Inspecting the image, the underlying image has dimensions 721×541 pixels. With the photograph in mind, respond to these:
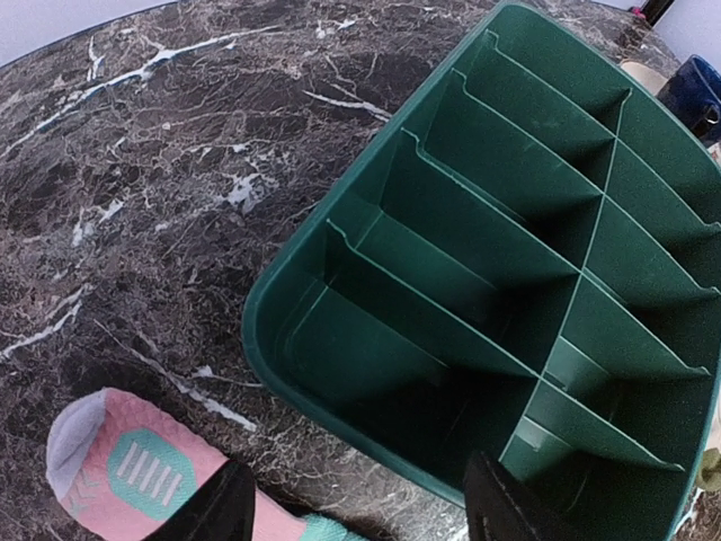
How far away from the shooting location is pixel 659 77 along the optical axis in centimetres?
33.2

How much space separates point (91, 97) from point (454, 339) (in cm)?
32.1

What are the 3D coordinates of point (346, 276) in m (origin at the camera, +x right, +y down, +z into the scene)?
(-0.002, 0.002, 0.191)

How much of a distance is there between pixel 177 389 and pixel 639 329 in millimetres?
259

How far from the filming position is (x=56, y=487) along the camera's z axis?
152 mm

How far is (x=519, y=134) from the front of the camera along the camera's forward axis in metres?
0.195

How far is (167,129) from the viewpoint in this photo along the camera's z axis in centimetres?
24.3

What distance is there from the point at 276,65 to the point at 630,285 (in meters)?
0.311

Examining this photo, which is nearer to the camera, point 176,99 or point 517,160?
point 517,160

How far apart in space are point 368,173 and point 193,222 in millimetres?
122

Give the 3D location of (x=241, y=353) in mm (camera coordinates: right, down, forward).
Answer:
(-60, 45, 204)

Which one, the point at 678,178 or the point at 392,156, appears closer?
the point at 392,156

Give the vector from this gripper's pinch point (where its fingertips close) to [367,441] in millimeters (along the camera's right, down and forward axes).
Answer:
(3, 4, 28)

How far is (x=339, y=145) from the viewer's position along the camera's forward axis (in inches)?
10.02

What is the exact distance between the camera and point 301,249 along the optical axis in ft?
0.459

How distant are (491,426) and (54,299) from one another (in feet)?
0.863

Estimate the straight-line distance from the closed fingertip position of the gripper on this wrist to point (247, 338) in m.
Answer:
0.058

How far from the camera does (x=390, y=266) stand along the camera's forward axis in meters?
0.230

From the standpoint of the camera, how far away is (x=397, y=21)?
0.309 m

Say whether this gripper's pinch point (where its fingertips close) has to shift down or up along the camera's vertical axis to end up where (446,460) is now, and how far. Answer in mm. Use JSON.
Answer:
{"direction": "down", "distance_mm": 47}

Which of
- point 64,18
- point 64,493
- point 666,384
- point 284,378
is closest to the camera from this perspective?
point 284,378

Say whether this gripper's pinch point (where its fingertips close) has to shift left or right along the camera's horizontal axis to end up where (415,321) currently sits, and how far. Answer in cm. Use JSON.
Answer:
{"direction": "right", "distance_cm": 3.0}

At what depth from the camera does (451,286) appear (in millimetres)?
231

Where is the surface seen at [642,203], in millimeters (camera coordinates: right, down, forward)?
(212, -50, 223)

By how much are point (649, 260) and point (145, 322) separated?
311mm

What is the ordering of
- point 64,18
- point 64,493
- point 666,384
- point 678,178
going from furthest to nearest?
point 64,18 → point 678,178 → point 666,384 → point 64,493

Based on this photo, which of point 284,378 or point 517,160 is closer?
point 284,378
